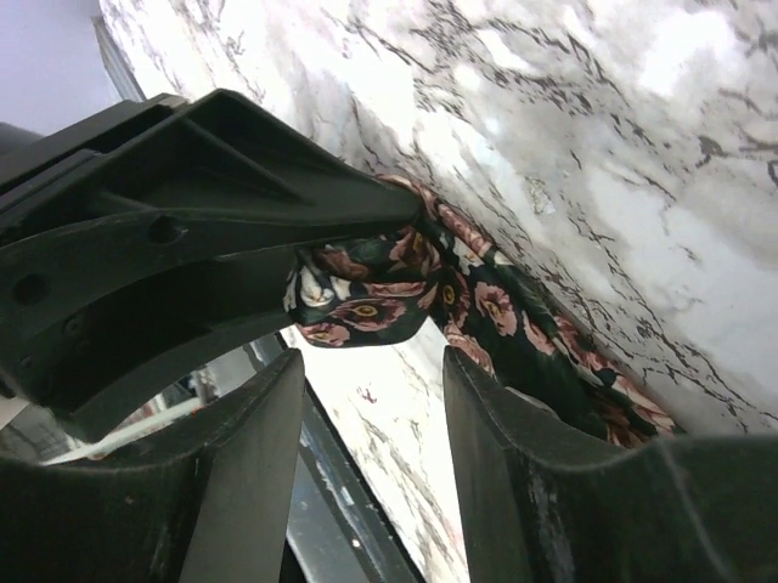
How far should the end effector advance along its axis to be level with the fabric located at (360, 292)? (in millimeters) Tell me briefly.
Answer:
16 mm more.
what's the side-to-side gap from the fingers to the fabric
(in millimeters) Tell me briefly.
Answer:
Just about 4 mm to the left.
